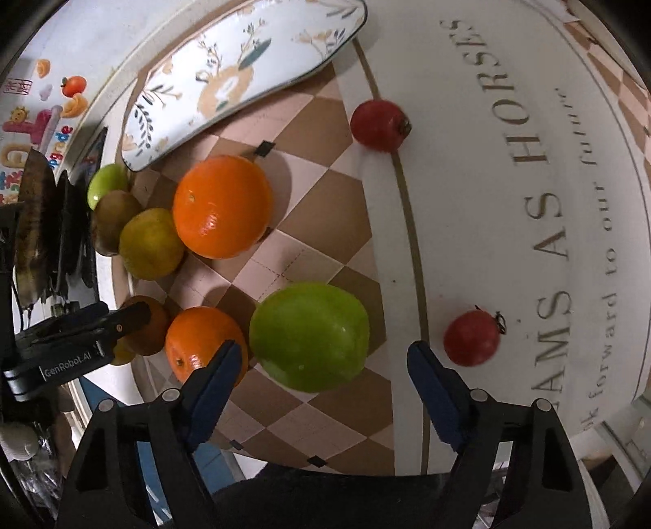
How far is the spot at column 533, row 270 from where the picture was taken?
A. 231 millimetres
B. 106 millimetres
B
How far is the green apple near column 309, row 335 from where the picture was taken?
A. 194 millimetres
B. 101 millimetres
B
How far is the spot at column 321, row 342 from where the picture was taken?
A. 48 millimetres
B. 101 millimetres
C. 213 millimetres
B
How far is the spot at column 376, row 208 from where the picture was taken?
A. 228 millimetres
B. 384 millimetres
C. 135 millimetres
C
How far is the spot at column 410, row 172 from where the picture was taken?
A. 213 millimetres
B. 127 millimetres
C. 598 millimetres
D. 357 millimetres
B
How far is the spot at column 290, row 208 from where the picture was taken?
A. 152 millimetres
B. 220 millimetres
A
